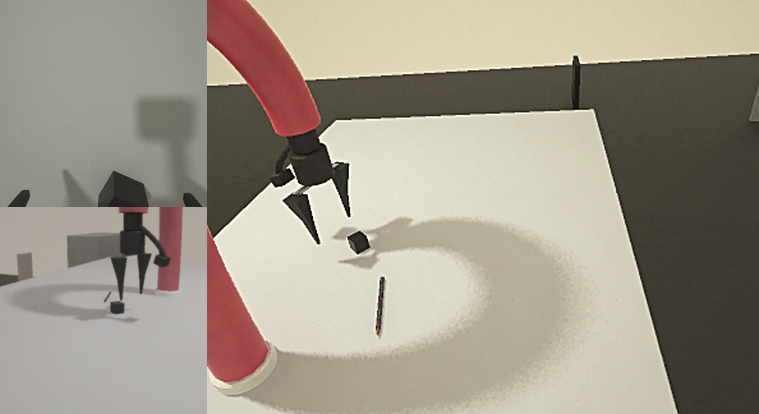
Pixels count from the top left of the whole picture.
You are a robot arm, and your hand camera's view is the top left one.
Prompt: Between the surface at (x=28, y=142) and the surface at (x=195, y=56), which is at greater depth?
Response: the surface at (x=28, y=142)

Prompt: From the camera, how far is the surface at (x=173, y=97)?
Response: roughly 14.9 cm

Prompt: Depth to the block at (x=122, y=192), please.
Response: roughly 14.9 cm

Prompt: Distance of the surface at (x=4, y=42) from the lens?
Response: roughly 14.1 cm

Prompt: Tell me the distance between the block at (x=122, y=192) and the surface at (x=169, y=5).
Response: roughly 13.8 cm

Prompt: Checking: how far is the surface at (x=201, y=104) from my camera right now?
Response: roughly 15.0 cm

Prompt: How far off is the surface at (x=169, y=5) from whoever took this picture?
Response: roughly 13.0 cm

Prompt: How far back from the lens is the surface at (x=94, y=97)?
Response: roughly 15.1 cm

